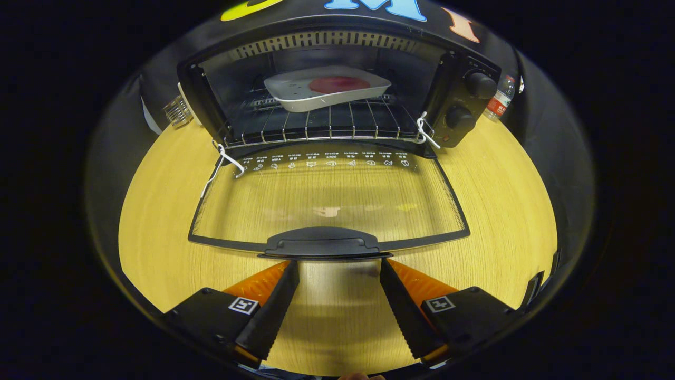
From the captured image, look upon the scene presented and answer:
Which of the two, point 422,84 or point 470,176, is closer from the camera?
point 422,84

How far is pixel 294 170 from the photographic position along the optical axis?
0.670ft

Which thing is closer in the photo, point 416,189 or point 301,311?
point 301,311

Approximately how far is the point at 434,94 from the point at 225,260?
304 mm

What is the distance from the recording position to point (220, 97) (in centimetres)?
13.7

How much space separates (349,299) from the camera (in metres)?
0.12

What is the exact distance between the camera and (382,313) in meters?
0.11

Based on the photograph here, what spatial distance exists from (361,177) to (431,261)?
134 mm

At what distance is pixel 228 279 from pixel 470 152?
41.7 centimetres

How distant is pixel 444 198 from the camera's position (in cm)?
18.2

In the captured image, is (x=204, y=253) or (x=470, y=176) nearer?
(x=204, y=253)

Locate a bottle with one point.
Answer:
(500,99)

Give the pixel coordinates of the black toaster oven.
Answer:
(337, 95)

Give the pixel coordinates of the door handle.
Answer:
[321,244]

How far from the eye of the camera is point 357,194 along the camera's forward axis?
0.602ft

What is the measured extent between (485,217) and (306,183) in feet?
0.79

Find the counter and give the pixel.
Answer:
(501,211)

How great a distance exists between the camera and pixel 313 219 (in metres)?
0.17

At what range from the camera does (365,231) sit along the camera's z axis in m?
0.16

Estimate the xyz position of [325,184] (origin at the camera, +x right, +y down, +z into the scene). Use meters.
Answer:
(-0.019, -0.010, 0.191)

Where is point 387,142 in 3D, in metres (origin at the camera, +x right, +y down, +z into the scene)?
(0.056, -0.072, 0.197)
